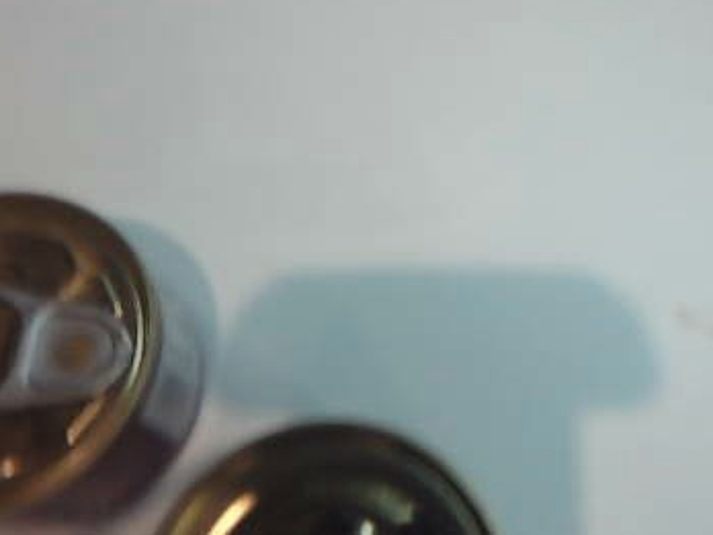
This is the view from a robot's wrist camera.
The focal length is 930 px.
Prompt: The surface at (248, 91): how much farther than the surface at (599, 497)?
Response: 38mm

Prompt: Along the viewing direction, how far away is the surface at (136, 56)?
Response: 217mm

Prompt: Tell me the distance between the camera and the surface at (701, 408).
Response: 175mm

